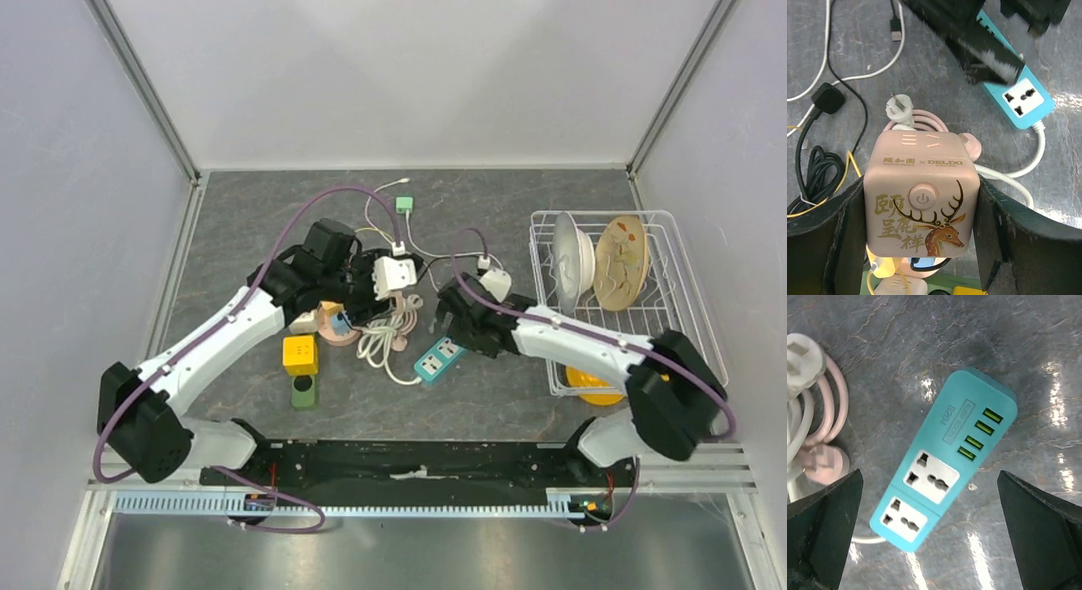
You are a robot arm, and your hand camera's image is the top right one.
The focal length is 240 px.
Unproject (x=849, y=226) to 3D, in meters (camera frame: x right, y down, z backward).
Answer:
(-0.032, 0.029, -0.088)

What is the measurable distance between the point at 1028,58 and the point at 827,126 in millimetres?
291

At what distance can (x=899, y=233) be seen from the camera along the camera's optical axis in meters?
0.119

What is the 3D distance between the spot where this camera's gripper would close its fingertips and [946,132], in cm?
3.3

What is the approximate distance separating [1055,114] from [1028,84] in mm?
57

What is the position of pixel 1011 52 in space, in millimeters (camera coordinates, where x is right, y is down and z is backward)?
(56, -69, -177)

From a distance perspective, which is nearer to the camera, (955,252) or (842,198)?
(842,198)

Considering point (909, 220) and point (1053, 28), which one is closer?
point (909, 220)

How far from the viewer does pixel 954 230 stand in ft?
0.397

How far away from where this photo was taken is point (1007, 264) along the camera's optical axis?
0.076 metres

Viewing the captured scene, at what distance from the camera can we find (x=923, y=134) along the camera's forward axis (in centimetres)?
14.9

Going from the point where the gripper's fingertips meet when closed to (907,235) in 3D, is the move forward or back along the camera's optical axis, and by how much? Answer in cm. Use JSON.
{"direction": "back", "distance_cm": 3.0}

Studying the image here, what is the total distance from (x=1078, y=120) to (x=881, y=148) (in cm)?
26.0

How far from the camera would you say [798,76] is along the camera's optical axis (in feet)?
1.182

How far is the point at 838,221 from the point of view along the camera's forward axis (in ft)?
0.259

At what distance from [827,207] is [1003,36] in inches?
11.77

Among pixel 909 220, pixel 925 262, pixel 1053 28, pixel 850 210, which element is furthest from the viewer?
pixel 1053 28

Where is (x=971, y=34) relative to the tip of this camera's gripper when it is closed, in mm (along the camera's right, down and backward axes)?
(32, -95, -13)

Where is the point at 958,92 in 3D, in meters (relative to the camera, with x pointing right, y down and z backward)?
(0.031, -0.072, -0.318)

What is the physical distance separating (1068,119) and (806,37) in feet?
1.262

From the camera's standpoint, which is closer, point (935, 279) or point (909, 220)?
point (909, 220)

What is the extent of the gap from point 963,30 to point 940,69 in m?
0.166

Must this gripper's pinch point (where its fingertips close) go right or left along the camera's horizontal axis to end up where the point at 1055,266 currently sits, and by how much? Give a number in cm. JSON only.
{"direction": "right", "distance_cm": 3.4}

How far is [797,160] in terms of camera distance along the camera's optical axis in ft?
1.070

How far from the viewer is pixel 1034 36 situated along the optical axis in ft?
0.563

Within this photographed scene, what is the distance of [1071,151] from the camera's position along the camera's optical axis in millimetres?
294

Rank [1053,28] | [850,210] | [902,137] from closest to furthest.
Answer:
[850,210]
[902,137]
[1053,28]
